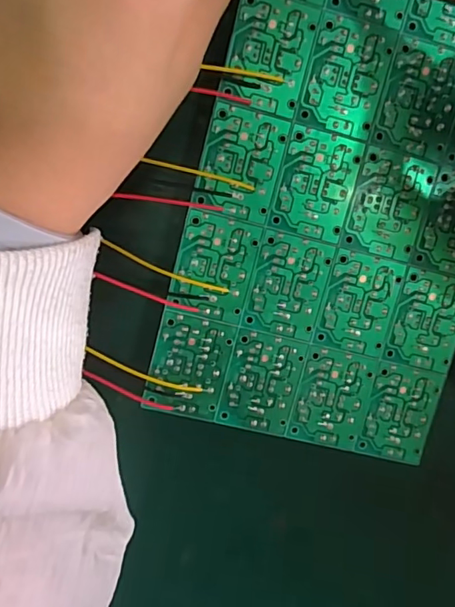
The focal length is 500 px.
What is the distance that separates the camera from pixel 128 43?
0.344 ft

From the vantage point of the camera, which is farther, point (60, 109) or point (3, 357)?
point (3, 357)

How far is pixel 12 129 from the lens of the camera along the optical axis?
0.383ft

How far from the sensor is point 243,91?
0.511 ft

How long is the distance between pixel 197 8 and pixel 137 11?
32mm

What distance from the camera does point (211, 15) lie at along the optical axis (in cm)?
13.4

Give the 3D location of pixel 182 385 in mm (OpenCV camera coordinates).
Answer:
(-15, 27, 175)

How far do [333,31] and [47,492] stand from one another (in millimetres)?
160

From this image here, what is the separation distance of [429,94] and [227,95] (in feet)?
0.215

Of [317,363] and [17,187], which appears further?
[317,363]

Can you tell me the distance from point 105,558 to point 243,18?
19.1cm

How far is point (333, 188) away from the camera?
163 millimetres

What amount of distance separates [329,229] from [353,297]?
0.083ft

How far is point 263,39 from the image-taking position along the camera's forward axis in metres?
0.153

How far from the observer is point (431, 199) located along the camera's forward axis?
164 mm

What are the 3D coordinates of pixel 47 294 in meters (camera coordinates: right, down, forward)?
(-0.048, -0.003, 0.140)

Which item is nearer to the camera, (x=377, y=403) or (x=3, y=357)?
(x=3, y=357)

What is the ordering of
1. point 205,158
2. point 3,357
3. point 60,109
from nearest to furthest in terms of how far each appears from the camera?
point 60,109, point 3,357, point 205,158

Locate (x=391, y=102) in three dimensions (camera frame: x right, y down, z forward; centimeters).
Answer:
(5.4, -6.6, 15.7)

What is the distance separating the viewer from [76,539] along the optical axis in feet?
0.580

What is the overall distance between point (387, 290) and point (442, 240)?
0.025 meters

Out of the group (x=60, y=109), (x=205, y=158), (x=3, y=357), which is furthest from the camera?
(x=205, y=158)

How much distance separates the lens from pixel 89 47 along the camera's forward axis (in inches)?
4.10
